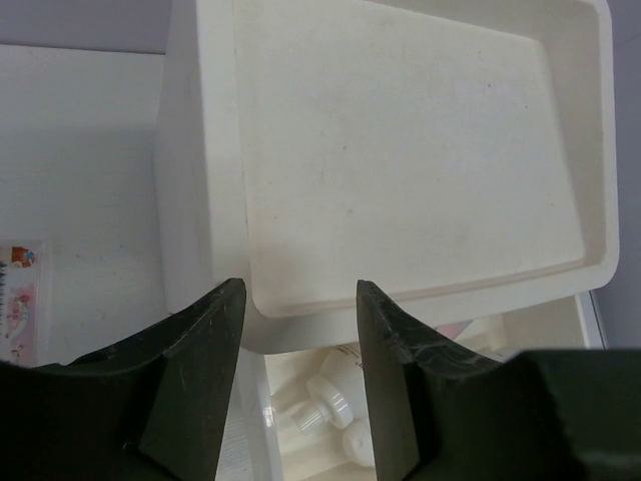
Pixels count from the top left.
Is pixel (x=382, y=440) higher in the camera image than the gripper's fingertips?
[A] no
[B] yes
[A]
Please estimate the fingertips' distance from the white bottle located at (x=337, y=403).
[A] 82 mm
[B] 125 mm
[B]
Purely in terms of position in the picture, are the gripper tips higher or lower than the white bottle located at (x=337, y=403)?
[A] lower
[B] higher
[B]
